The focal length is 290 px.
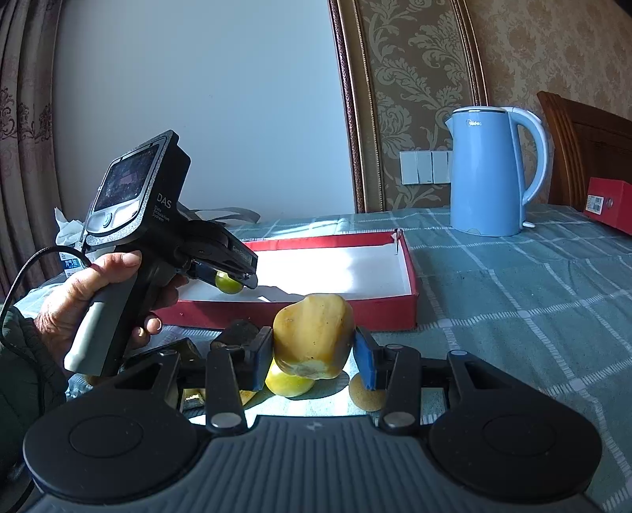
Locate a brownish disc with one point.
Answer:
[365,395]

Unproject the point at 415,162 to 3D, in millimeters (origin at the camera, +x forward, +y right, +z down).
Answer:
(721, 271, -265)

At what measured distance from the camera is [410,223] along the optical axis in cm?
56.8

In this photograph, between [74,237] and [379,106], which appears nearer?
[74,237]

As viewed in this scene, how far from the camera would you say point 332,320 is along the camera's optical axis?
13.1 centimetres

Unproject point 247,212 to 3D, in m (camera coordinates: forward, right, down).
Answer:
(0.724, -0.165, -0.127)

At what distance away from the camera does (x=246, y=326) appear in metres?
0.225

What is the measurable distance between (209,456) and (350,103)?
2.572ft

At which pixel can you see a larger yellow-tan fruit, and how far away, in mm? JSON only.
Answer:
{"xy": [314, 336], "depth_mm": 126}

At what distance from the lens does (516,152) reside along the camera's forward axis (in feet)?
1.332

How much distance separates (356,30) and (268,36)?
271mm

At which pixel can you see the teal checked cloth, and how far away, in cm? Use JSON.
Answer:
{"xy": [513, 316], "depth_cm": 23.6}

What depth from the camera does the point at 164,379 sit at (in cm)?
6.9

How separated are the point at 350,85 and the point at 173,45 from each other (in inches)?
25.24

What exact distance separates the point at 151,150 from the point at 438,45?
2.673 ft

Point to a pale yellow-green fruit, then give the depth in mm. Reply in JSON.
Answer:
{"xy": [286, 383], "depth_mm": 183}

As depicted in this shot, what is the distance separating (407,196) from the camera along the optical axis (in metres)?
0.757

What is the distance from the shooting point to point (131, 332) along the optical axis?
6.92 inches

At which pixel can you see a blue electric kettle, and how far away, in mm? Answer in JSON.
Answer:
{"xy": [489, 170], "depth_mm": 431}

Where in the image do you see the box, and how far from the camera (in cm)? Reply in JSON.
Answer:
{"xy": [329, 273], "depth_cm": 38.0}

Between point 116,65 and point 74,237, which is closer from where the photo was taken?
point 74,237

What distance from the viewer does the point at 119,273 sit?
169 millimetres

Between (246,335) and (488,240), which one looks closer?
(246,335)
